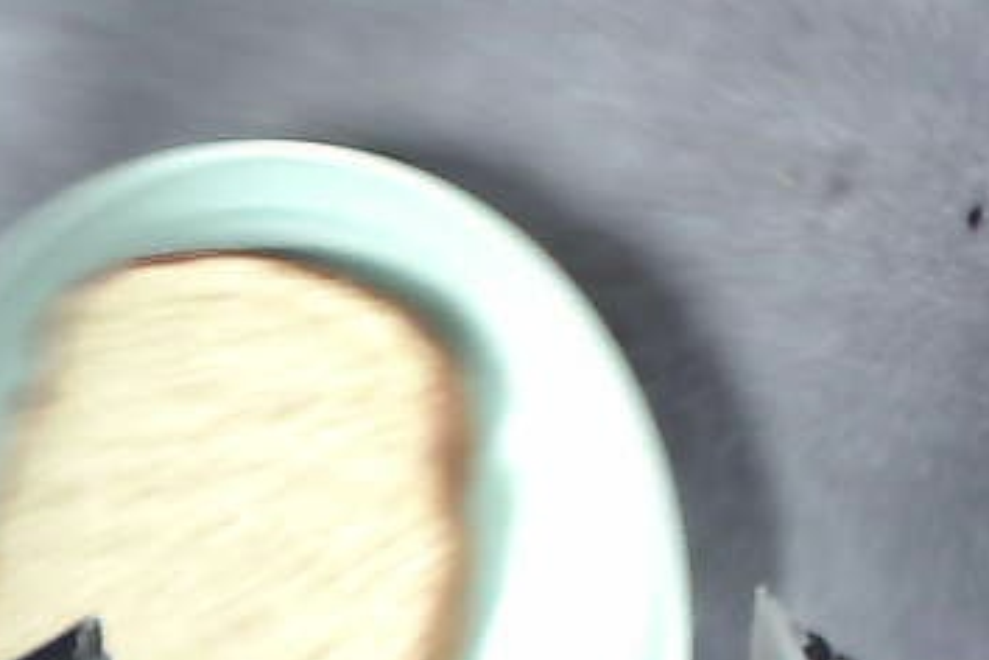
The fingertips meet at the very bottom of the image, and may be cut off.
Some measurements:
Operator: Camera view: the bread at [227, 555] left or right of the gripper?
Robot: Easy: left.
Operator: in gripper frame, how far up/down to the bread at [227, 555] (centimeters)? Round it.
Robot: It's 5 centimeters down.
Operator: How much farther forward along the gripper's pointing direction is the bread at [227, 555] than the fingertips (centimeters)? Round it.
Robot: Still 12 centimeters.
